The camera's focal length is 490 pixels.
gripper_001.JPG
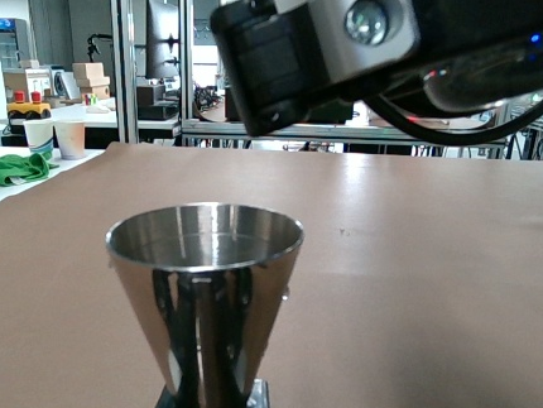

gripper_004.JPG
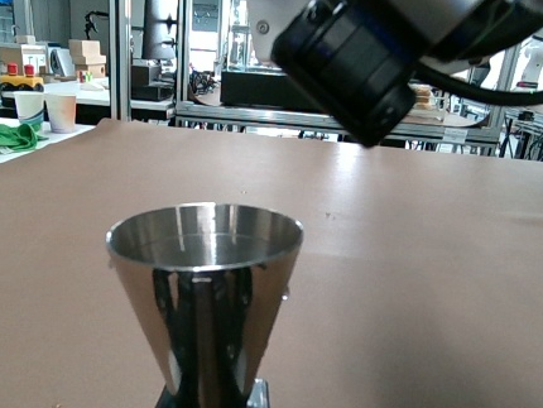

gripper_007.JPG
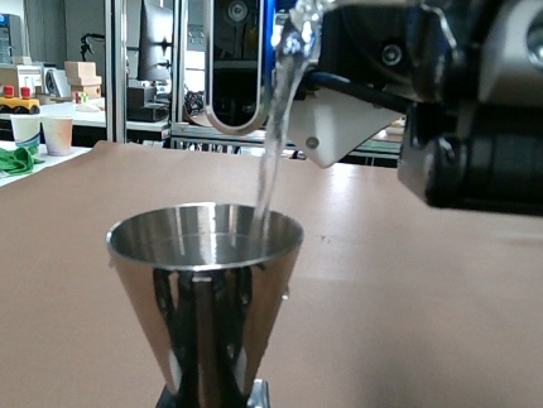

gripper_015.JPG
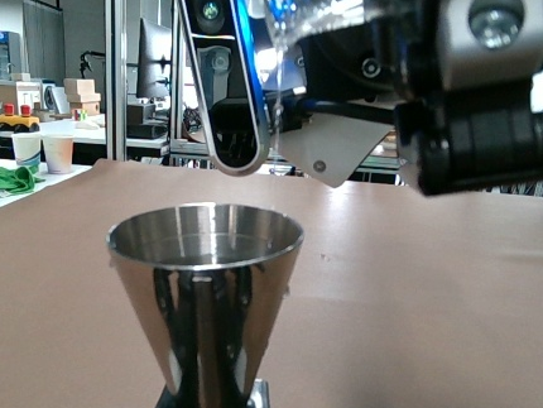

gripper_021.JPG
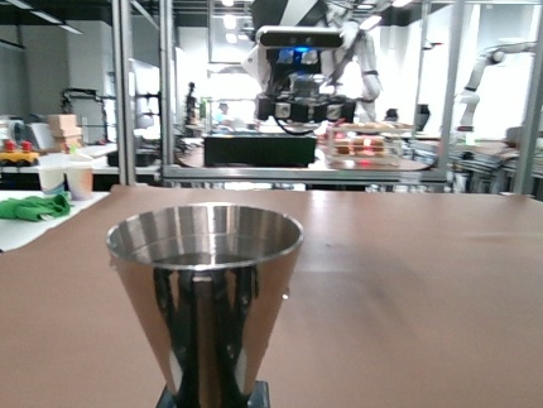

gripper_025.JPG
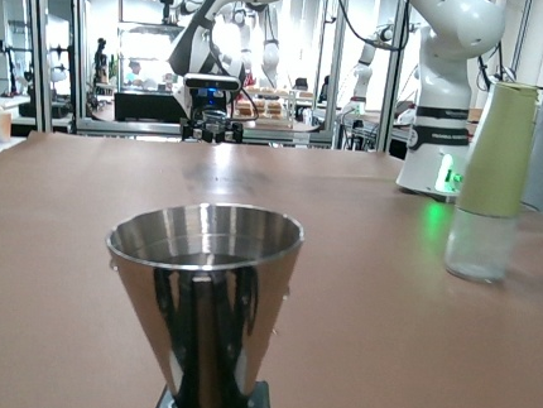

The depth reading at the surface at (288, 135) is two hundred thirty-five centimetres.
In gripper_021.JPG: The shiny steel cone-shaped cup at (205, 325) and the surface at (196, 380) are two centimetres apart.
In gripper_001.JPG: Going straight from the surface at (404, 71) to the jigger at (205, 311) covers eleven centimetres.
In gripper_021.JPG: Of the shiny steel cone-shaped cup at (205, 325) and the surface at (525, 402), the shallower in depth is the shiny steel cone-shaped cup at (205, 325).
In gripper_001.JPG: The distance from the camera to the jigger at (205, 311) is ten centimetres.
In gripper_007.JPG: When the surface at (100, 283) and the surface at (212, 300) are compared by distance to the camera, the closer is the surface at (212, 300).
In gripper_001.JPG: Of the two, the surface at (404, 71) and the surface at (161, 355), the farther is the surface at (404, 71).
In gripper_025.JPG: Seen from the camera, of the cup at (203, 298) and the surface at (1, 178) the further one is the surface at (1, 178).
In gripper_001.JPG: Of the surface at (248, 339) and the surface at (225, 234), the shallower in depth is the surface at (248, 339).
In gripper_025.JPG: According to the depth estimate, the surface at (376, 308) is fifty-one centimetres from the camera.
